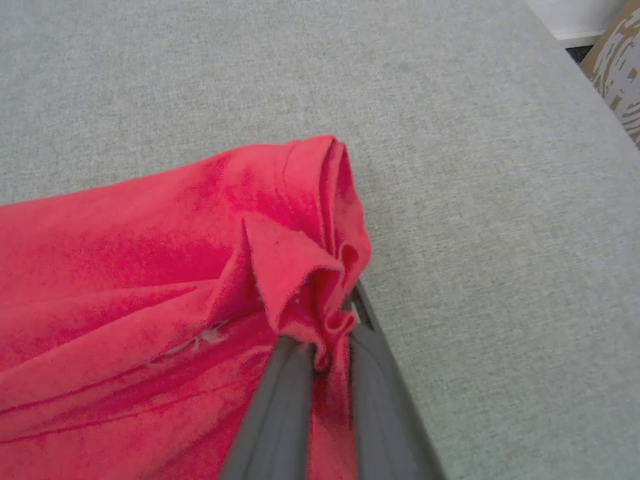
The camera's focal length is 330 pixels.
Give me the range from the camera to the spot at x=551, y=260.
about 148 mm

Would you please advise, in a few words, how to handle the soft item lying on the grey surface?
Grip firmly, lift slowly, avoid snagging.

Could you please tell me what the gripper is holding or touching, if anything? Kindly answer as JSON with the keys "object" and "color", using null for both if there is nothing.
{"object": "fabric", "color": "red"}

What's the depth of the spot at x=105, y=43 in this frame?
about 199 mm

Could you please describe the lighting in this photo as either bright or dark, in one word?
Bright

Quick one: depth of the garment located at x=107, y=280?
about 133 mm

